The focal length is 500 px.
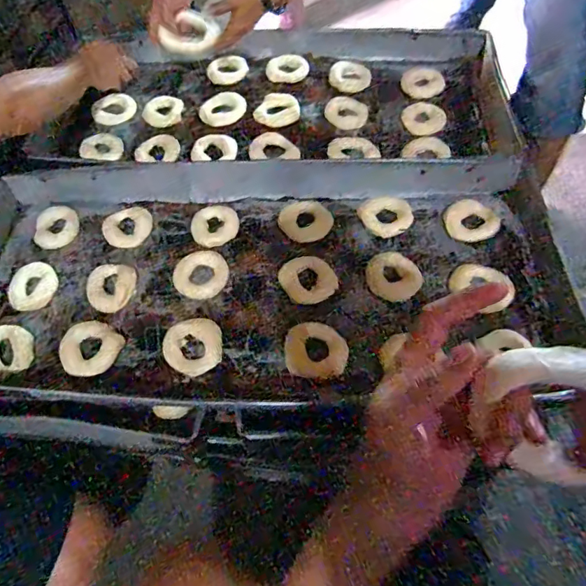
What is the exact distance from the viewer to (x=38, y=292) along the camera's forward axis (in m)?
0.72

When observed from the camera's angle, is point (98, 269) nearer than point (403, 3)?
Yes

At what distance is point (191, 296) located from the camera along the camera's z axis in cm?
69.6

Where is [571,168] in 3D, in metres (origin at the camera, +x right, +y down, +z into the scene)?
(0.685, -0.312, 1.284)

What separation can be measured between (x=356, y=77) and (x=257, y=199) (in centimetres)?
35.4

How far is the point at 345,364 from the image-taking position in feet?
2.12

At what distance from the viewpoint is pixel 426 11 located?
115.5 cm

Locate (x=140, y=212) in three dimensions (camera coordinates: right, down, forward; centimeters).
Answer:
(-24.6, -12.9, 78.0)

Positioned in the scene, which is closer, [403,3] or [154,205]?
[154,205]

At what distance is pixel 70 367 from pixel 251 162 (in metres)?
0.40

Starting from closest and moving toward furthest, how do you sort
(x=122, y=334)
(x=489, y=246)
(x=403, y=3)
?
(x=122, y=334) < (x=489, y=246) < (x=403, y=3)

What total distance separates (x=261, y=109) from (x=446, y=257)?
42.6 cm

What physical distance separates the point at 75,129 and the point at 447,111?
70.3cm

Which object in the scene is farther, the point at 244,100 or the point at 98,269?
the point at 244,100

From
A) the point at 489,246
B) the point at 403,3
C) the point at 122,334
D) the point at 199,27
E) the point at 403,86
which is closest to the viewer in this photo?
the point at 122,334

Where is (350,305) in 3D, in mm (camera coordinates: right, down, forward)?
(76, 15, 692)

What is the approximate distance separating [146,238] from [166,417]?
0.940 ft

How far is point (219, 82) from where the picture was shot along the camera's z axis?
0.97 metres

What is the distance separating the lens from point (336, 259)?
2.393 feet

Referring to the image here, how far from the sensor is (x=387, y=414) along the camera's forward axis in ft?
2.03

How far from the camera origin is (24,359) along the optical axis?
2.153 feet

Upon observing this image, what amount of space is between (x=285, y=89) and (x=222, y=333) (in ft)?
1.75

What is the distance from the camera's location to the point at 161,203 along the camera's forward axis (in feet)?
2.64
